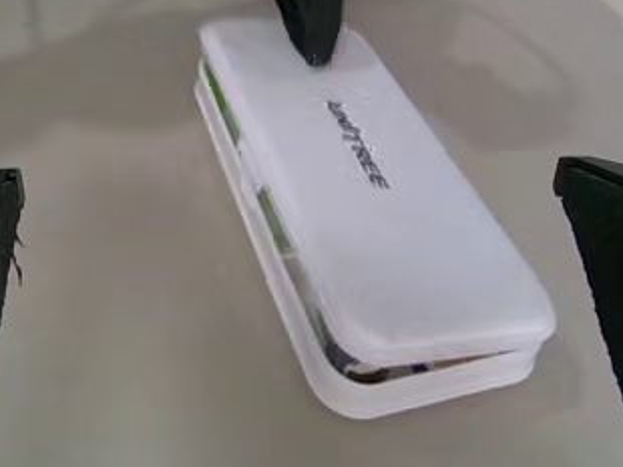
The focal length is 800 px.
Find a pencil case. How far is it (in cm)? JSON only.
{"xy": [402, 238], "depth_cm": 30.1}
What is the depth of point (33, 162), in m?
0.367
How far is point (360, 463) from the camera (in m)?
0.259
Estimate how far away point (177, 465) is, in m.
0.255
